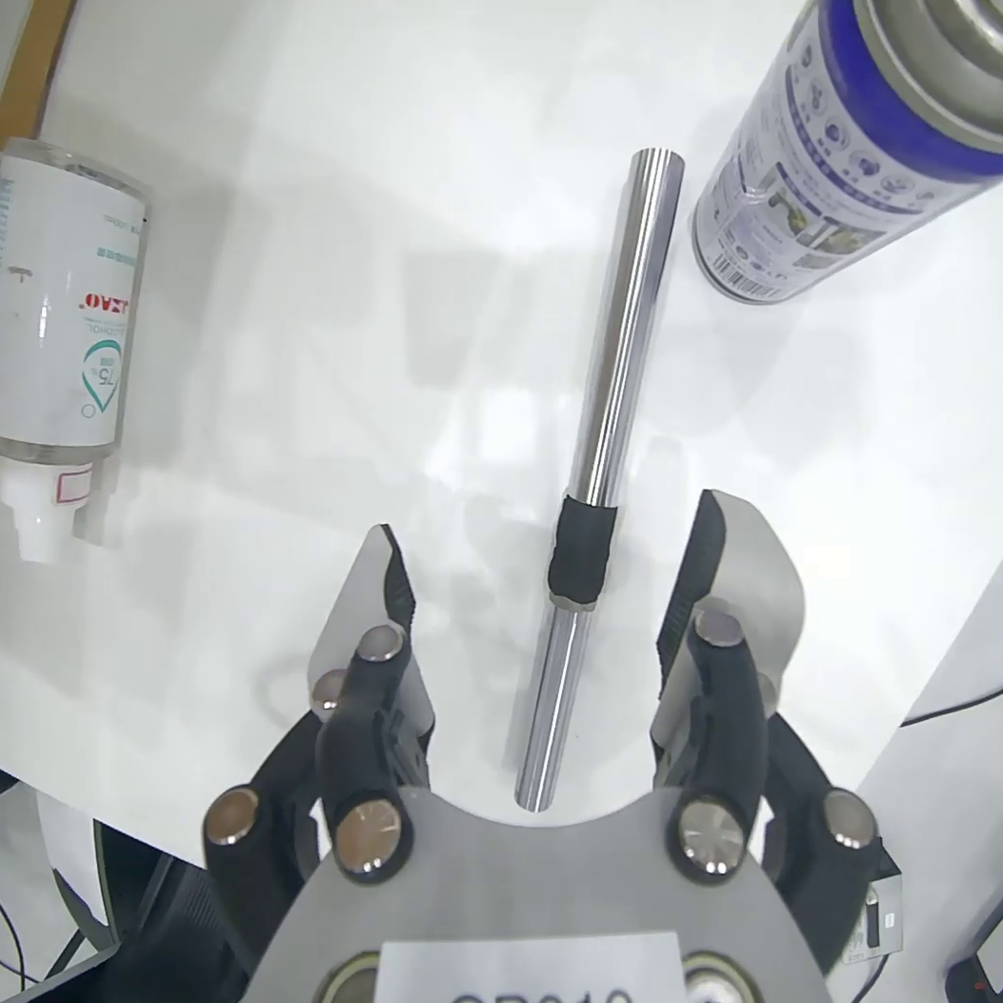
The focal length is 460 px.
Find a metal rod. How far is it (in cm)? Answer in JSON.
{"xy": [623, 351], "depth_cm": 13.9}
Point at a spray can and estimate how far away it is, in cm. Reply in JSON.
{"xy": [880, 152], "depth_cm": 6.2}
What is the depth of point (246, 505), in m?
0.172
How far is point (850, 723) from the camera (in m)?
0.178
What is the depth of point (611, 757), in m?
0.187
